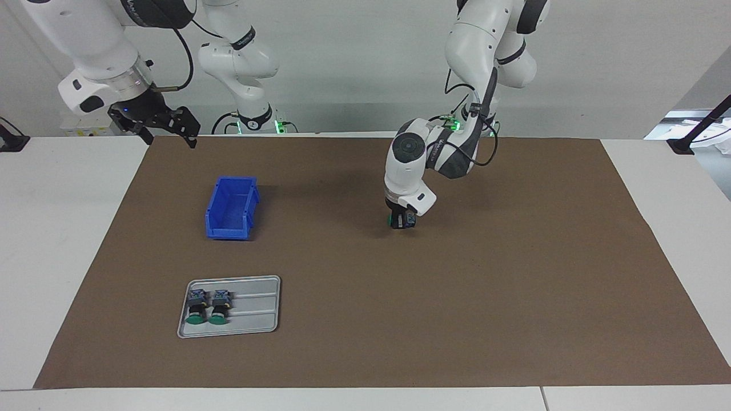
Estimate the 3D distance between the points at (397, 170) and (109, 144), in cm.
105.5
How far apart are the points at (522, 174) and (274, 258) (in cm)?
82.7
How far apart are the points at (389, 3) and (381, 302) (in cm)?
123.8
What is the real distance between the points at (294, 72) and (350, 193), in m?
0.920
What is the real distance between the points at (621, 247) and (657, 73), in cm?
137.6
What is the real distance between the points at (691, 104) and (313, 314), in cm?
255.3
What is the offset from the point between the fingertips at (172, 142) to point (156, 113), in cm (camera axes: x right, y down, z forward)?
3.5, -3.1, -11.2
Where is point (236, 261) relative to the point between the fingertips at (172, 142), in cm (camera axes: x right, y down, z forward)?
4.9, 28.4, 22.6
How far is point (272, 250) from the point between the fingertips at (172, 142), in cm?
38.6
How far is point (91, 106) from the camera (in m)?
0.537
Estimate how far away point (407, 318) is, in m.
0.876
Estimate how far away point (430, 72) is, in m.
1.756
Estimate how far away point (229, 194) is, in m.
1.074
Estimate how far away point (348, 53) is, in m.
1.653
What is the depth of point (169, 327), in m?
0.851
